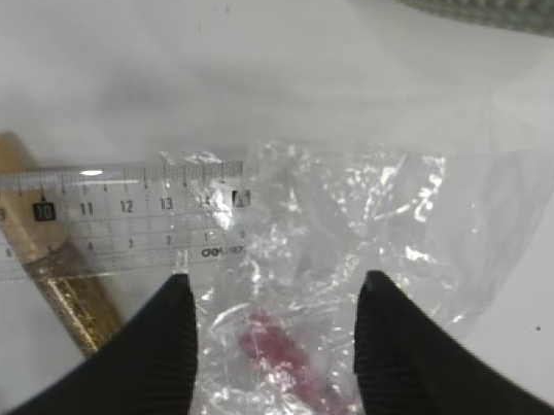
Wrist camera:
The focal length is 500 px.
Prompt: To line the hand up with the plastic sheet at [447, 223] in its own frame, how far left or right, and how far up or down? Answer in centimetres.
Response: Move the gripper 6.6 centimetres right and 2.0 centimetres down.

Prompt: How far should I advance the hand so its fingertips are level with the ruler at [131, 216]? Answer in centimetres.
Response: Roughly 1.9 centimetres.

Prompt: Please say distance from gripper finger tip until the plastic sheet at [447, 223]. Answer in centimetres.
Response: Something like 9.5 centimetres.

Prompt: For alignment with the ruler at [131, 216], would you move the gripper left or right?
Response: My answer: left.

